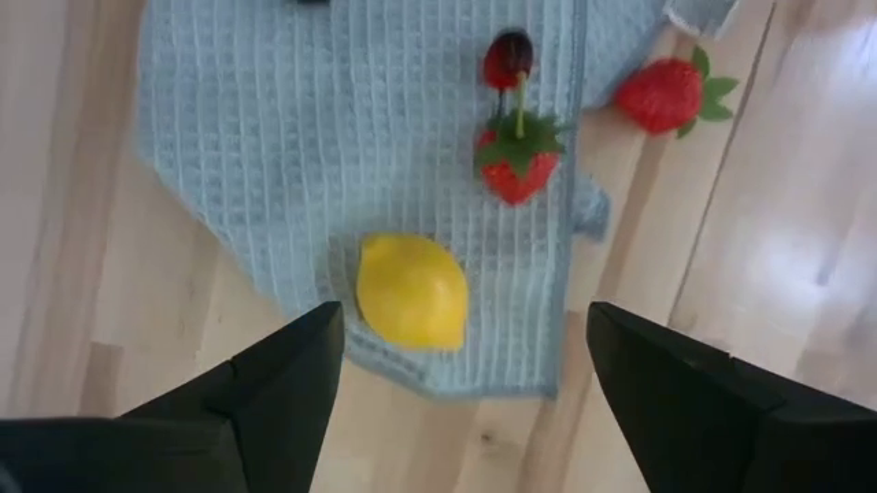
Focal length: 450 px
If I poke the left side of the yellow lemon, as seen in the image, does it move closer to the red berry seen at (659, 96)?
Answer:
yes
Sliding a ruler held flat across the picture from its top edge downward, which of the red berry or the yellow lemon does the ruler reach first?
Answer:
the red berry
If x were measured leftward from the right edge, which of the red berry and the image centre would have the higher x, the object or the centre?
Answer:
the centre
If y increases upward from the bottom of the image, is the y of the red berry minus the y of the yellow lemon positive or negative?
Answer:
positive
